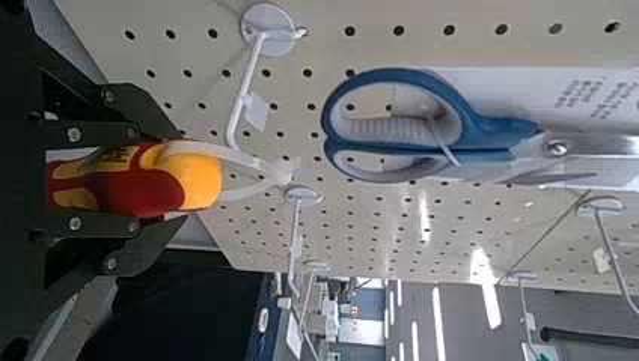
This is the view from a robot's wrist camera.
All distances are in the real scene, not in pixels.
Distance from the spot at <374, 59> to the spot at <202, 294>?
161.4 cm
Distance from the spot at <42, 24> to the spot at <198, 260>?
37.9 cm
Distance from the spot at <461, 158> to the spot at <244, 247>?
36.5 cm
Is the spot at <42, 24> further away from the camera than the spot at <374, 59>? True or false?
true
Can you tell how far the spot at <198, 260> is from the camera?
53.4 cm
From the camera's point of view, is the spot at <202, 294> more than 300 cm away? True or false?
false
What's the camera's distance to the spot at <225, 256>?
48.3 cm
